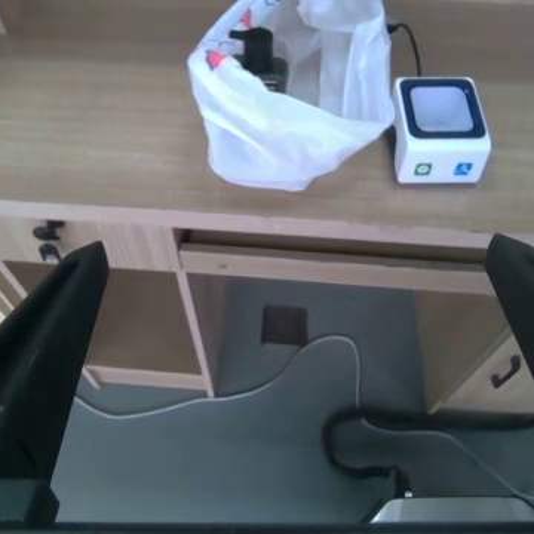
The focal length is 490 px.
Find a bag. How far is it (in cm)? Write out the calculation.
Location: (284, 135)
Edges: (195, 95), (389, 95)
Span in pixels = 389 - 195 = 194 px
True span ≈ 21.7 cm
Distance from the camera = focal length × true span / span in pixels = 490 × 21.7 / 194 = 54.8 cm
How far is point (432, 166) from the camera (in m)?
0.55
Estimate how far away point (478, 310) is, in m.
0.88
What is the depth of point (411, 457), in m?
1.09
